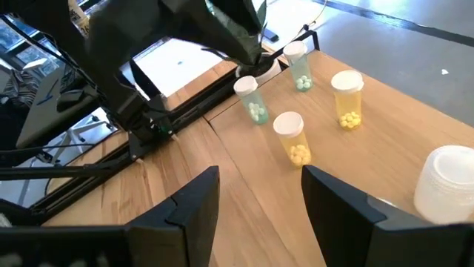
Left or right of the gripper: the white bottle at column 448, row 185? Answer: Right.
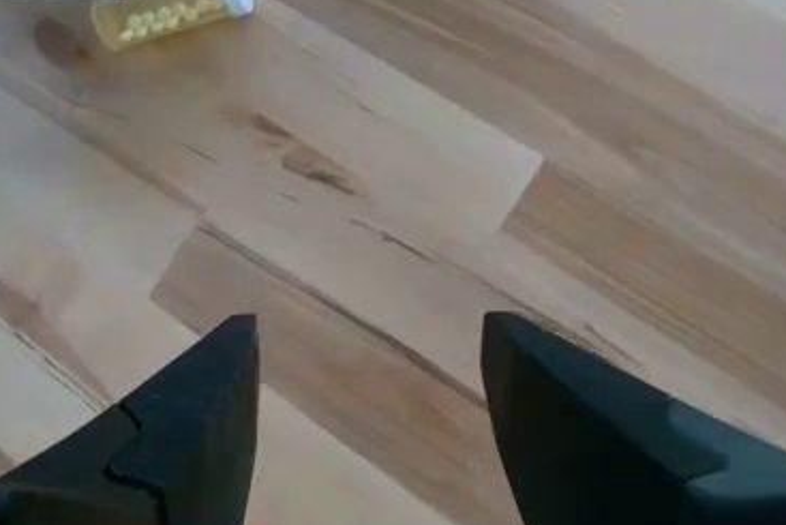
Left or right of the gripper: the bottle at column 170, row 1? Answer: Left.
